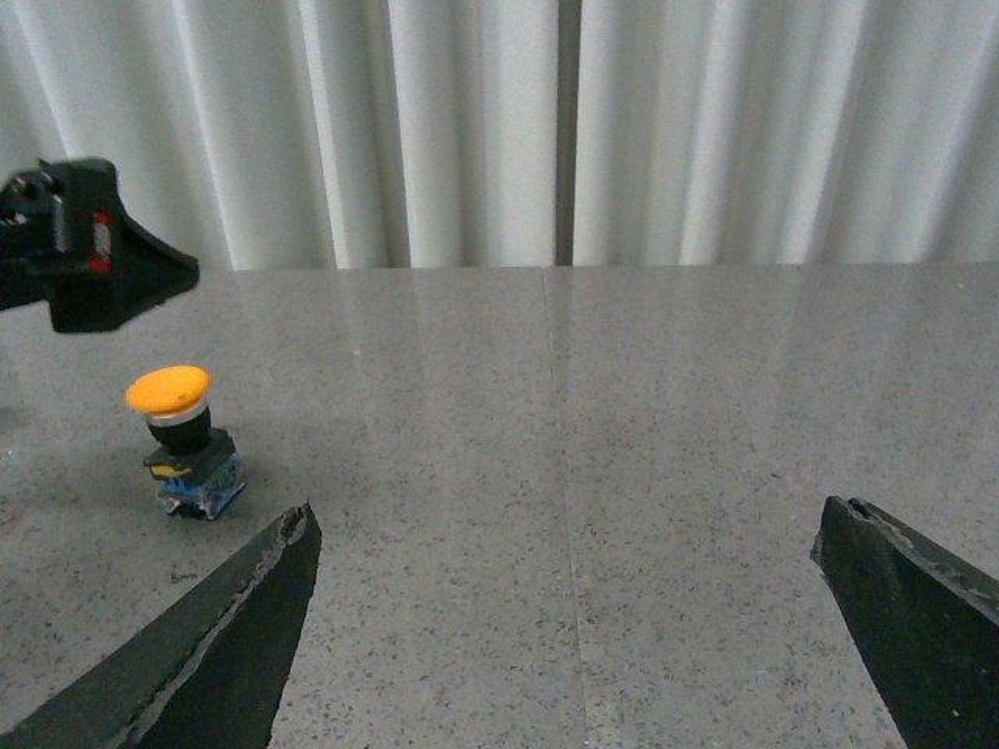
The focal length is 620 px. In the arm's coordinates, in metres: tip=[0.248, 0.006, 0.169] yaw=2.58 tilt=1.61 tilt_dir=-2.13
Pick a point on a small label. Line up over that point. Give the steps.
Small label: at (100, 236)
Spot straight below the gripper: below the picture
Offset right in the picture ≈ -0.173 m
Offset up in the picture ≈ 0.174 m
Picture right, in the arm's axes = (cos(yaw), sin(yaw)) = (cos(2.58), sin(2.58)) = (-0.846, 0.533)
Picture up, in the arm's axes = (-sin(yaw), cos(yaw)) = (-0.533, -0.846)
Move = offset right × picture right + offset up × picture up = -0.173 × (-0.846, 0.533) + 0.174 × (-0.533, -0.846) = (0.054, -0.239) m
Target = tip + move = (0.248, 0.006) + (0.054, -0.239) = (0.302, -0.233) m
Distance to move = √(0.054² + (-0.239)²) = 0.245 m
Lined up to begin with (within 0.02 m)? 0.245 ≥ 0.02, so no
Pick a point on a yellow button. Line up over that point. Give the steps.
Yellow button: at (180, 442)
Spot straight below the gripper: below the picture
Offset right in the picture ≈ -0.172 m
Offset up in the picture ≈ 0.181 m
Picture right, in the arm's axes = (cos(yaw), sin(yaw)) = (cos(2.58), sin(2.58)) = (-0.846, 0.533)
Picture up, in the arm's axes = (-sin(yaw), cos(yaw)) = (-0.533, -0.846)
Move = offset right × picture right + offset up × picture up = -0.172 × (-0.846, 0.533) + 0.181 × (-0.533, -0.846) = (0.049, -0.245) m
Target = tip + move = (0.248, 0.006) + (0.049, -0.245) = (0.297, -0.239) m
Distance to move = √(0.049² + (-0.245)²) = 0.250 m
Lined up to begin with (within 0.02 m)? 0.250 ≥ 0.02, so no
